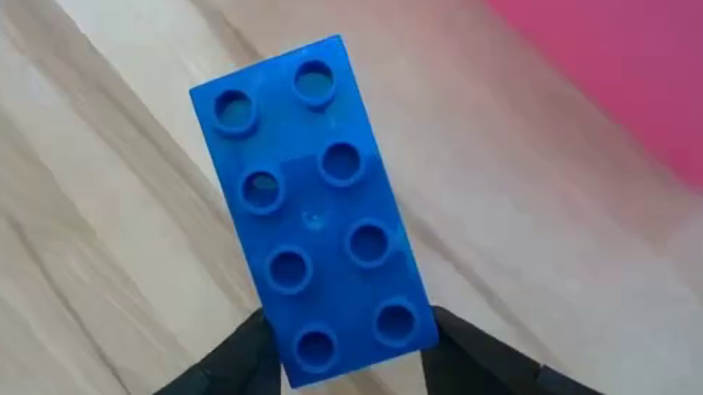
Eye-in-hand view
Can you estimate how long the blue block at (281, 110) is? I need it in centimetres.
6.4 cm
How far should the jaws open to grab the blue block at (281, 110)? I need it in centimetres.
3.2 cm
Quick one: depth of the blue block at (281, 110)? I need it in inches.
3.6 in
